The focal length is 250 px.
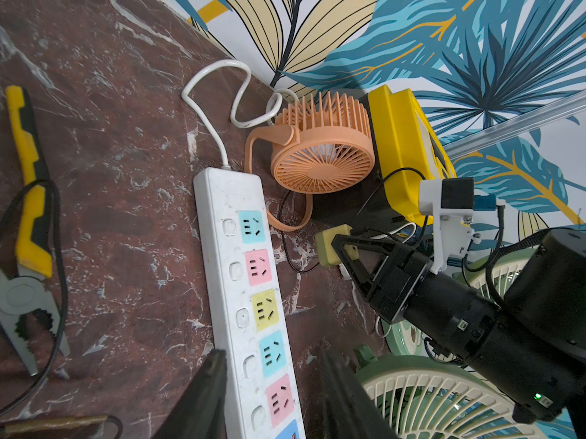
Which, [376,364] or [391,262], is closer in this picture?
[391,262]

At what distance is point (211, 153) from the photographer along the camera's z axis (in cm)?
28.9

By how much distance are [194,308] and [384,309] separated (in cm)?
18.1

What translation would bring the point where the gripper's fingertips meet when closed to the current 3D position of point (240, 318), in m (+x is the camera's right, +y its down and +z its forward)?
(-0.044, 0.039, 0.139)

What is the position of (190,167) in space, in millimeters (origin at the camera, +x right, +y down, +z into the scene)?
(-113, -54, 263)

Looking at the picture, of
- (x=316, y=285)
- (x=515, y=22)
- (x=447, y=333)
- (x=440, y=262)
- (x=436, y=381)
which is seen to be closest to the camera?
(x=447, y=333)

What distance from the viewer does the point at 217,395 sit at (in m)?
0.08

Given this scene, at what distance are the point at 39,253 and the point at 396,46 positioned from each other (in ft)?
1.73

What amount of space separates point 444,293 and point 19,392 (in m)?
0.32

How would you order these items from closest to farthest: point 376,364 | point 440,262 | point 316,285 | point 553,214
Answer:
point 440,262 → point 376,364 → point 316,285 → point 553,214

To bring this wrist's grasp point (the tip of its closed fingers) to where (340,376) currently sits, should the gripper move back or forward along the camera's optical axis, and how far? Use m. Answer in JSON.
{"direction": "back", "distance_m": 0.017}

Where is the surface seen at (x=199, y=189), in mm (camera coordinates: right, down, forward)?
(-97, -29, 247)

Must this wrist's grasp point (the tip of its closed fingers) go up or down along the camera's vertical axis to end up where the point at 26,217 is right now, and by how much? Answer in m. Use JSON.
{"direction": "up", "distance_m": 0.051}

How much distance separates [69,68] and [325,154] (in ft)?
0.82

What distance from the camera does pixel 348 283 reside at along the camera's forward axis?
470mm

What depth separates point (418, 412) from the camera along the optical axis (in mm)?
267

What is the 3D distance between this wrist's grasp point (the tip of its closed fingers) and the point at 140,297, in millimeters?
158

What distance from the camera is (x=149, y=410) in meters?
0.18

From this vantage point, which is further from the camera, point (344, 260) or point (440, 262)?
point (344, 260)

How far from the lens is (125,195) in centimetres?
20.5

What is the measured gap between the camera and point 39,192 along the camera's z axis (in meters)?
0.15

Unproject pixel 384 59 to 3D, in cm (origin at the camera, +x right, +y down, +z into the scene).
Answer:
(15.8, -26.4, 44.8)

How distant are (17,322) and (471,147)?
0.91 m

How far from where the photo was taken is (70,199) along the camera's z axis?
0.17 metres

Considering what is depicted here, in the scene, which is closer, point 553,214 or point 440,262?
point 440,262

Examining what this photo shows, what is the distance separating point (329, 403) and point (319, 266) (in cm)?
33.0

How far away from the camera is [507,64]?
50.2cm
